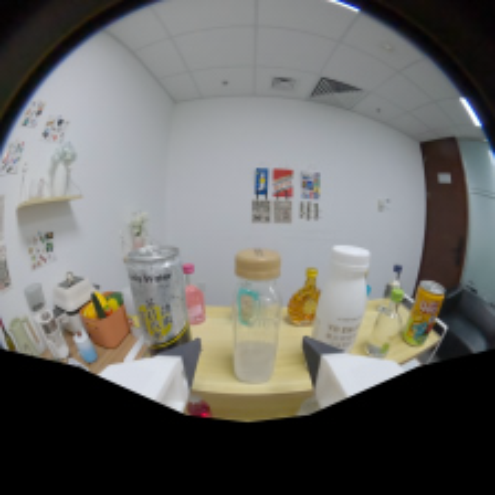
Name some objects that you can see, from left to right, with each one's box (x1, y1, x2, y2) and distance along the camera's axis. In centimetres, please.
orange basket: [80, 305, 130, 349], 52.4 cm
silver beverage can: [126, 245, 190, 351], 14.7 cm
pink bottle: [183, 263, 206, 325], 28.3 cm
clear bottle with tan lid: [232, 247, 283, 382], 15.4 cm
amber glass bottle: [287, 267, 320, 325], 28.1 cm
white plastic bottle: [312, 245, 371, 351], 15.6 cm
clear bottle with green cap: [367, 287, 404, 358], 17.5 cm

